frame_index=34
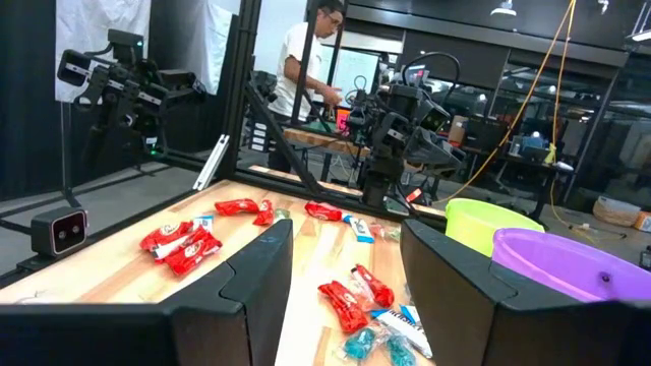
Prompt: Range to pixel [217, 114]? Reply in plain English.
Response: That's 3.91 m.

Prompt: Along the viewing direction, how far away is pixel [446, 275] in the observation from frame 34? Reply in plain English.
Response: Somewhere near 0.08 m.

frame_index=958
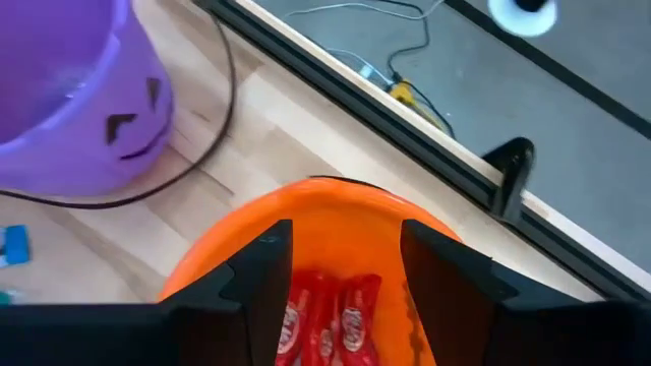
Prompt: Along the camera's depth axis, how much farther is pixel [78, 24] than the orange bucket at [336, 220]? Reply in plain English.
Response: 0.09 m farther.

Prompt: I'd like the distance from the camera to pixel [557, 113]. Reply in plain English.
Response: About 1.30 m.

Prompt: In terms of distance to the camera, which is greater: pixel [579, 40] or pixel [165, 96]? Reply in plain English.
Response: Pixel [579, 40].

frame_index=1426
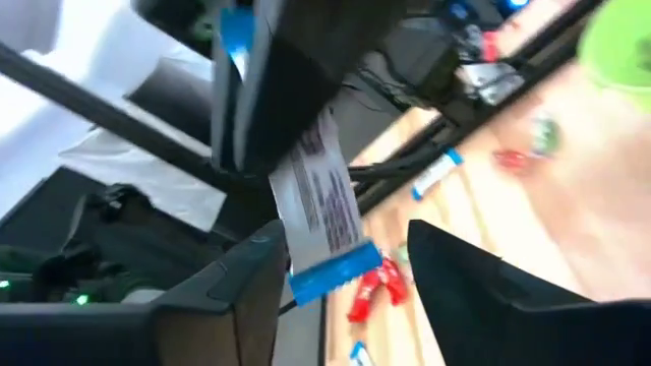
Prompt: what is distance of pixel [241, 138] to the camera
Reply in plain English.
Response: Close to 0.09 m.

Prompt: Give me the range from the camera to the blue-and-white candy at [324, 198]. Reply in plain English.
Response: Depth: 0.11 m.

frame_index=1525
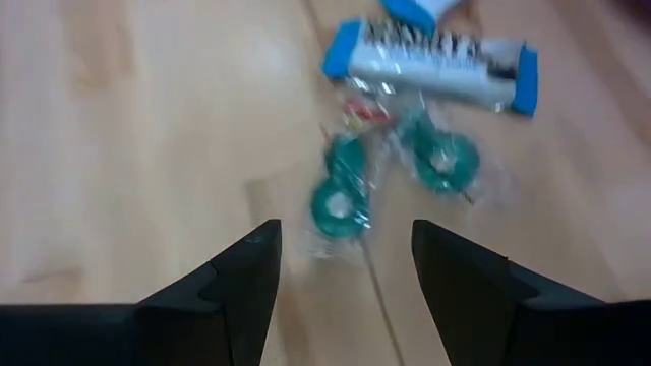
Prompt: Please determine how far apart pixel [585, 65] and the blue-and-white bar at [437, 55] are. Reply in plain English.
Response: Around 0.07 m, point to point.

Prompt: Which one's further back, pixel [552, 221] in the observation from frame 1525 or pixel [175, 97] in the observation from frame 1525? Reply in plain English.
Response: The more distant is pixel [175, 97] in the observation from frame 1525.

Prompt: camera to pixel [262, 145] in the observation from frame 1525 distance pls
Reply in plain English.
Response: About 0.16 m.

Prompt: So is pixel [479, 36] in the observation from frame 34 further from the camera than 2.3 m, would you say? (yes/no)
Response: yes

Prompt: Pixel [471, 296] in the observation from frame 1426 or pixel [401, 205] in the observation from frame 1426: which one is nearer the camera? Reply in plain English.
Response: The nearer one is pixel [471, 296] in the observation from frame 1426.

